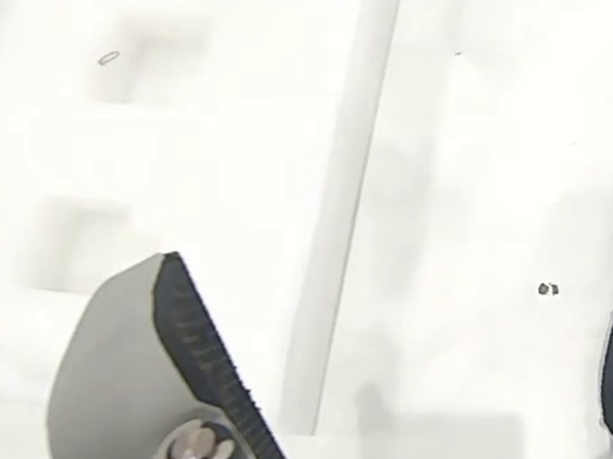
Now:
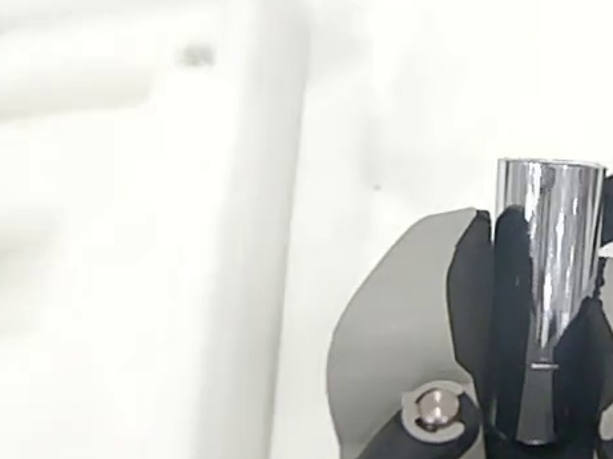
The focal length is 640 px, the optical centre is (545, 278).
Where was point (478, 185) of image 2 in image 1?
[538, 68]
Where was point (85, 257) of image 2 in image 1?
[230, 60]
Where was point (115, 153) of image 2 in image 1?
out of view
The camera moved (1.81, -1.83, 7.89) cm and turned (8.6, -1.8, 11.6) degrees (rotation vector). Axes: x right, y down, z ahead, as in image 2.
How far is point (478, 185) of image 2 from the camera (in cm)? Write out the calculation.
Match in image 1: (538, 68)
Lens distortion: small
Corrected for the turn = (538, 68) rotated by (-8.6, 1.8, -11.6) degrees = (527, 173)
Disparity in x = 527 - 478 = 49 px
Pixels from centre = 527 - 545 = -18 px
Depth = (focal length * move right - pixels from centre * move ahead) / disparity = (640 * 1.81 - (-18) * 7.89) / 49 = (1158.4 - (-142.02)) / 49 = 1300.42 / 49 = 26.5 cm
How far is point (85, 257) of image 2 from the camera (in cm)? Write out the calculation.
Match in image 1: (230, 60)
Lens distortion: too large to triangulate
Depth ≈ 22.8 cm
